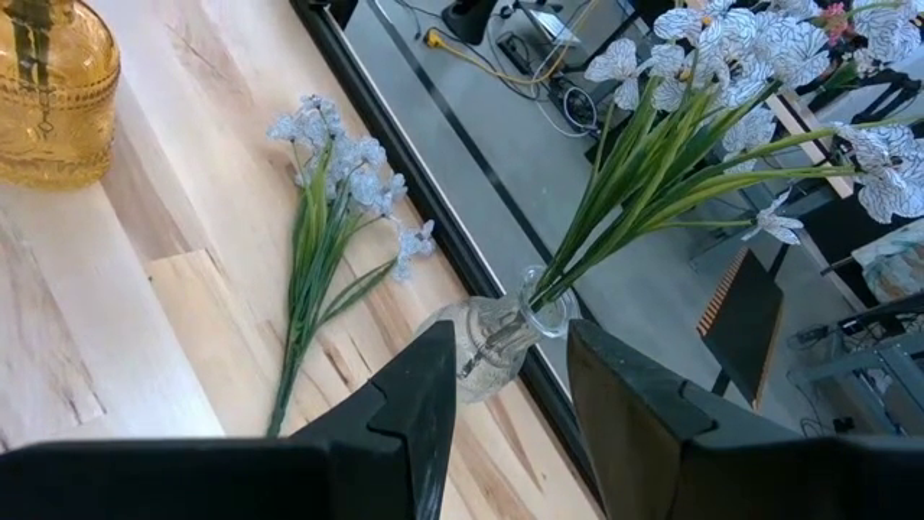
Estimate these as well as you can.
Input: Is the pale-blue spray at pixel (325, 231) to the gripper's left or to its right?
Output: Left
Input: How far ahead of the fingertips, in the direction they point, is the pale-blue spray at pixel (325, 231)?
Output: 9.4 in
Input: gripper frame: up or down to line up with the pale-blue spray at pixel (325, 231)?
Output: Down
